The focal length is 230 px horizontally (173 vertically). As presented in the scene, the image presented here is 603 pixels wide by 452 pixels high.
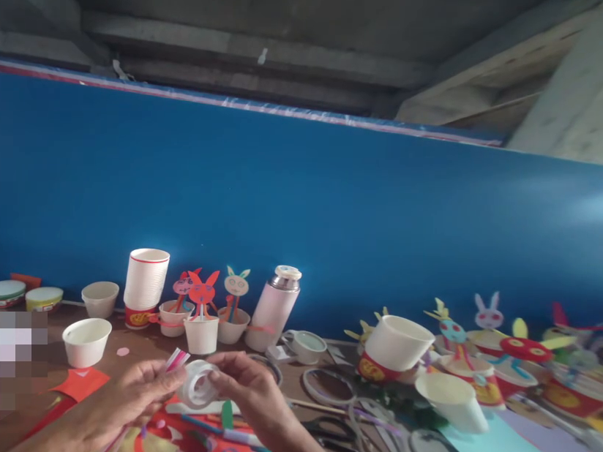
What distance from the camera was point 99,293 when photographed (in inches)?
13.55

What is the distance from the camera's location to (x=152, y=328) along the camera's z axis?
1.311 feet

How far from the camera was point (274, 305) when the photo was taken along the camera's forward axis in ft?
1.448

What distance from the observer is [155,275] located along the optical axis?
1.195ft

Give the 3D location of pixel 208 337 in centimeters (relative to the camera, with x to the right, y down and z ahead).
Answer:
(-16.6, 27.9, 38.4)

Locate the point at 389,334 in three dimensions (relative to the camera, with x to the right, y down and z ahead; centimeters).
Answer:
(14.3, 25.7, 47.9)

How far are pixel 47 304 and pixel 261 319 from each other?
17.71 inches

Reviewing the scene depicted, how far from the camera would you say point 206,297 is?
16.60 inches

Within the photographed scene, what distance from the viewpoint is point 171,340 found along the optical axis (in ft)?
1.289

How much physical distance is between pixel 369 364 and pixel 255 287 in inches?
10.95

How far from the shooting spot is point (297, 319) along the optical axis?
593 millimetres

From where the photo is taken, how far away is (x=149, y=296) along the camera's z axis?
1.199ft

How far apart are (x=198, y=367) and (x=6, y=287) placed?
484 mm

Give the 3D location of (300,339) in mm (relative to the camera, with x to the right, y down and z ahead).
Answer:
(-6, 318, 497)

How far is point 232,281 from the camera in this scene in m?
0.462

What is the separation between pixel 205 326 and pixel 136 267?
197mm

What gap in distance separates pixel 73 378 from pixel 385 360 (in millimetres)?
521
